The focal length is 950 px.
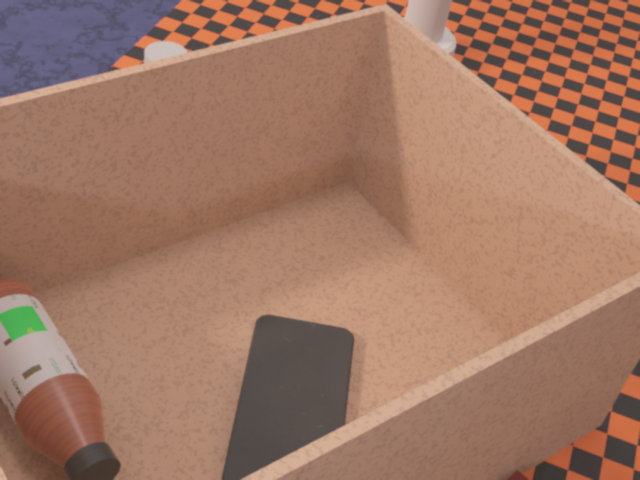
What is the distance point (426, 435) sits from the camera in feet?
1.556

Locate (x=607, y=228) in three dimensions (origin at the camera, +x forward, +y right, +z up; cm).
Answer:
(59.3, 18.0, 0.7)

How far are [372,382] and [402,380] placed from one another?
0.072ft

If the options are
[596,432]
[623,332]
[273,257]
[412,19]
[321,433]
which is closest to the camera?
[623,332]

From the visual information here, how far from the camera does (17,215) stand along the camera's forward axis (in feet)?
2.031

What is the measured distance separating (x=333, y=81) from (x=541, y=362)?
304 mm

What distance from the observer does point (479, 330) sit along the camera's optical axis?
71.1 cm

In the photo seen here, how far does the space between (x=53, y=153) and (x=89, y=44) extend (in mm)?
1846

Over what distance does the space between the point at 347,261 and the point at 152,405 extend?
0.203 m

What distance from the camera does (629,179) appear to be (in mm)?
885

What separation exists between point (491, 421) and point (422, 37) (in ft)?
0.972

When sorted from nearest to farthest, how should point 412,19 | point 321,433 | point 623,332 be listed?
point 623,332 < point 321,433 < point 412,19

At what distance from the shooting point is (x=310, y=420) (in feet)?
2.034

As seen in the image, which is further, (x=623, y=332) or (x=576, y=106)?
(x=576, y=106)

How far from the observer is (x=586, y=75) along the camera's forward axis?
1.010 metres

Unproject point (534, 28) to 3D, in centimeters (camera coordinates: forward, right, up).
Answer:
(106.9, 24.3, 23.9)

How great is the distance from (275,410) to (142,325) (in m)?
0.119

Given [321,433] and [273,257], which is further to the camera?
[273,257]

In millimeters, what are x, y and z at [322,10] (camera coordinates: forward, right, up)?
(1031, 3, 250)

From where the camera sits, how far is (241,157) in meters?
0.714

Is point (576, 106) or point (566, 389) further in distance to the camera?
point (576, 106)

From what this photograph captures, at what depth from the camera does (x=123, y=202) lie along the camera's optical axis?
2.197ft

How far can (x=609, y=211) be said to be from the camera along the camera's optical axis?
58.7 cm
